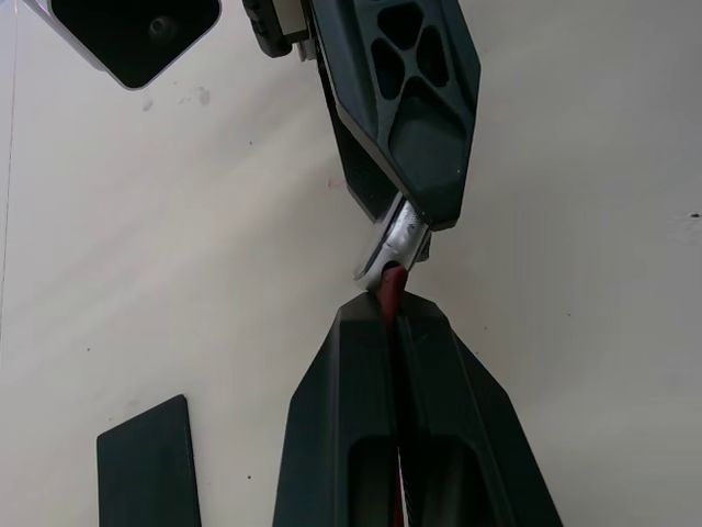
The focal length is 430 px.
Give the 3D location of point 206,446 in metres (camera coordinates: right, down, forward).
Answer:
(-0.069, 0.089, 0.206)

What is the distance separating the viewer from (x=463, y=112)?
0.268 feet

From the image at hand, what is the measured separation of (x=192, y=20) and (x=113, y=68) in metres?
0.027

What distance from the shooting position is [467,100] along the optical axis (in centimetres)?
8.2

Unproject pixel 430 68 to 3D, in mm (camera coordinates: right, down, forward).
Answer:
(15, -36, 79)

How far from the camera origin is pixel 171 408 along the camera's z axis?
226 mm

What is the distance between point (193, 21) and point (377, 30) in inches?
3.07

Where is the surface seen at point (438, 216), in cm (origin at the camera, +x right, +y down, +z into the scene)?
(1.7, -0.9, 8.4)

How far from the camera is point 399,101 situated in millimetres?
77

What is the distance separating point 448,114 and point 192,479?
7.90 inches

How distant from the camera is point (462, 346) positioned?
2.88 inches

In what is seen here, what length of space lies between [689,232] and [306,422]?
0.149 m

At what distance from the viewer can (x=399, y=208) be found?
8.3 cm

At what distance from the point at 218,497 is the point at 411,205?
17.5 centimetres

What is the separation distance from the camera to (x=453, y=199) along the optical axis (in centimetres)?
8.3

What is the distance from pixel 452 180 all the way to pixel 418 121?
13mm

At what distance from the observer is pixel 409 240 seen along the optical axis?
8.5 cm

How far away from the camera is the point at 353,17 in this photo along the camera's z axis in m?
0.076
